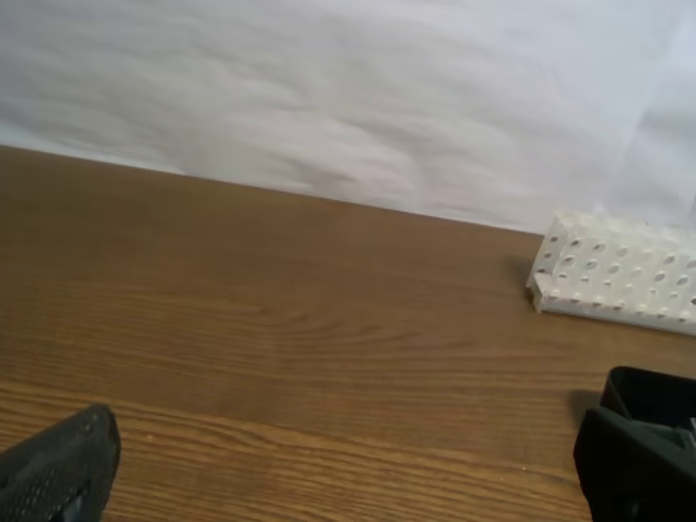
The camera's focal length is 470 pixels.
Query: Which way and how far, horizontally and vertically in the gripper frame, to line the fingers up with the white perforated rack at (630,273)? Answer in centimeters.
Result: In the gripper's frame, pointing the fingers straight at the white perforated rack at (630,273) calls for a shift of 25.3 cm to the right and 13.6 cm down.
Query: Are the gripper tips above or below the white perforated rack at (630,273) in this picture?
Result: The gripper tips appear below the white perforated rack at (630,273) in the picture.
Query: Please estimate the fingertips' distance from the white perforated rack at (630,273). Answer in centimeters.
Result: Straight-line range from the fingertips to the white perforated rack at (630,273): 44.7 cm.
